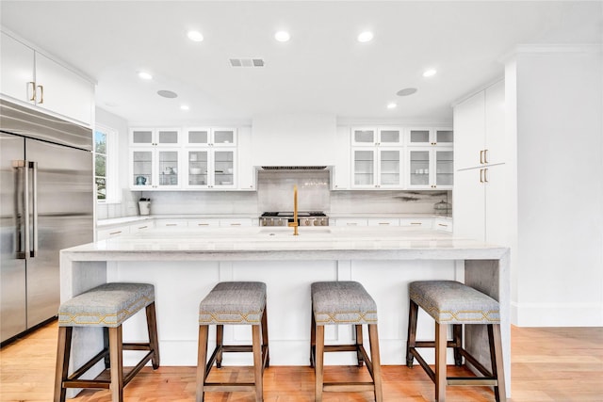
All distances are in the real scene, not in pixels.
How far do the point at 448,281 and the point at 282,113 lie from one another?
3371mm

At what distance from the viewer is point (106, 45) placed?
2.41m

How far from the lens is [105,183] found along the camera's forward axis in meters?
4.39

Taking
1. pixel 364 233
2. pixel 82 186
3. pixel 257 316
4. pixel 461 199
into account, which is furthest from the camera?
pixel 461 199

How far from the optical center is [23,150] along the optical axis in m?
2.28

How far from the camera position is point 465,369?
1855mm

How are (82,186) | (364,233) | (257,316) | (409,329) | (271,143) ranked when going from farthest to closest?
(271,143)
(82,186)
(364,233)
(409,329)
(257,316)

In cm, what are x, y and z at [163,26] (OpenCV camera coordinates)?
(-103, -130, 214)

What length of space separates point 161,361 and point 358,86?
3.16 metres

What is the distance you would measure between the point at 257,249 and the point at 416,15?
6.41ft

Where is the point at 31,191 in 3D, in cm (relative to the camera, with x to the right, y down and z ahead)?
(-218, -8, 233)

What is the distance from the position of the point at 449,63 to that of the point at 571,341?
2.55 metres

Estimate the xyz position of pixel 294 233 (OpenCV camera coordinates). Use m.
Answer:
(-0.05, 0.24, 2.17)

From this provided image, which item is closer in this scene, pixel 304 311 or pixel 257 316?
pixel 257 316

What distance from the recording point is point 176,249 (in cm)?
151

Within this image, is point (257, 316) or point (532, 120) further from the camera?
point (532, 120)

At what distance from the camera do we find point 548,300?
8.27ft

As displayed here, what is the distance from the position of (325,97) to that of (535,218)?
2.55 m

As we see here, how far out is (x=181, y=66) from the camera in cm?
277

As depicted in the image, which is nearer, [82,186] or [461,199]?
[82,186]

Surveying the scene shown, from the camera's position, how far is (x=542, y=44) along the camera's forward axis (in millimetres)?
2473

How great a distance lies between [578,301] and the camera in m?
2.53

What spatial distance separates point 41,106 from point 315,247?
8.77 ft
